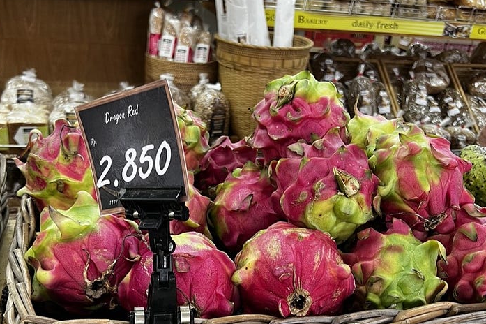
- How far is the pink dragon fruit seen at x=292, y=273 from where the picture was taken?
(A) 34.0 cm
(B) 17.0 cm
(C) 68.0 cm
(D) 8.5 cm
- C
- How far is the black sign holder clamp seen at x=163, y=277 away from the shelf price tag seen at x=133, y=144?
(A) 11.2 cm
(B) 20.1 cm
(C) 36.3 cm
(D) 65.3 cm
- A
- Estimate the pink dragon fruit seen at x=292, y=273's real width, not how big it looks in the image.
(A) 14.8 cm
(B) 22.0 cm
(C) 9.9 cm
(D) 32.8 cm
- C
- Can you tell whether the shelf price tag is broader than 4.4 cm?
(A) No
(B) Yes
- B
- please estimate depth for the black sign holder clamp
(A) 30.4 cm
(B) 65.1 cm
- B
